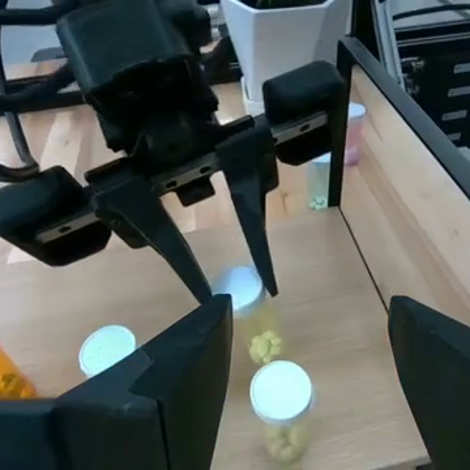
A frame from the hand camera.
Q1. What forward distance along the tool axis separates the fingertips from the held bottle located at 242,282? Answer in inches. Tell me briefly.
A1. Still 3.5 in.

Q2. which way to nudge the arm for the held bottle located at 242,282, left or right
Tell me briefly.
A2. Easy: left.

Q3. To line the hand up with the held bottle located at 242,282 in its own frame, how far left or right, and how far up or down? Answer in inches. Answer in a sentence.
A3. Move the gripper 1.0 in left and 1.3 in down.

